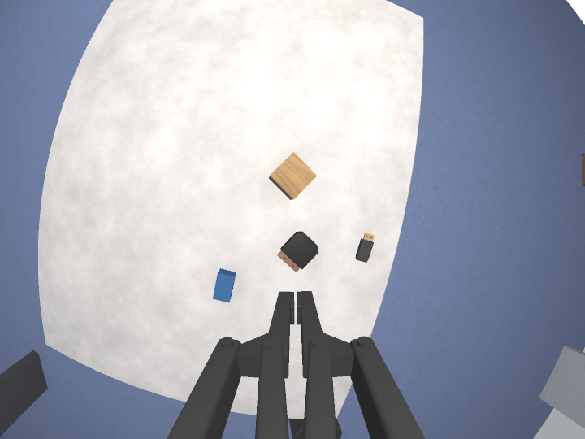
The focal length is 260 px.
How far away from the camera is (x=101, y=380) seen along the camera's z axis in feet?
2.86

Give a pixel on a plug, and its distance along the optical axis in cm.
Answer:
(365, 248), 33.5 cm

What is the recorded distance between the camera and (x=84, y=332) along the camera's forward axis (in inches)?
11.80

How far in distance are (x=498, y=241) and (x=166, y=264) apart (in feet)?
4.89

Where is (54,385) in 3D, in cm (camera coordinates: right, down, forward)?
(-142.7, 99.5, 82.8)

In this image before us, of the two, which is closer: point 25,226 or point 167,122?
point 167,122

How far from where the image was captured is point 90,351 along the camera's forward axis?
0.30 m

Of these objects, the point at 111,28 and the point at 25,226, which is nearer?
the point at 111,28

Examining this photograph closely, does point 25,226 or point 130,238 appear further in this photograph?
point 25,226

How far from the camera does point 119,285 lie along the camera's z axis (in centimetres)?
30.5

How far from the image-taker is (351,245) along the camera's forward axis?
0.34m

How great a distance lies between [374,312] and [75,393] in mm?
1685

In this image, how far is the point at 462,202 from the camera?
102.9 cm

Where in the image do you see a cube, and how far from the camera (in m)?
(292, 176), 0.288 m

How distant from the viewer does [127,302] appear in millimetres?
308

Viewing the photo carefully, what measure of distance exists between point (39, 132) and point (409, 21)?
149.3 centimetres

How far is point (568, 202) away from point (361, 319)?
7.416 feet

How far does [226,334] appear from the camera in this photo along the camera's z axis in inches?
12.94

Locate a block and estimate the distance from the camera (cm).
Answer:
(224,285), 30.2 cm

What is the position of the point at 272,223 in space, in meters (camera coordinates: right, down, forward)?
(-0.025, 0.006, 0.327)
